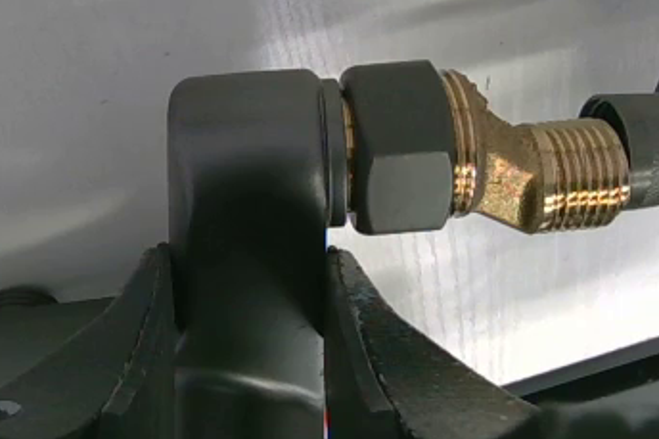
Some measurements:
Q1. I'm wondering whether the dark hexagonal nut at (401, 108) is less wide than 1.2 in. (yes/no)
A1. yes

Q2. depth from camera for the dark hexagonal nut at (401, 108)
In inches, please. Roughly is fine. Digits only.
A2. 5

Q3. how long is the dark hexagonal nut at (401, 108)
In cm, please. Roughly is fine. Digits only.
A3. 3

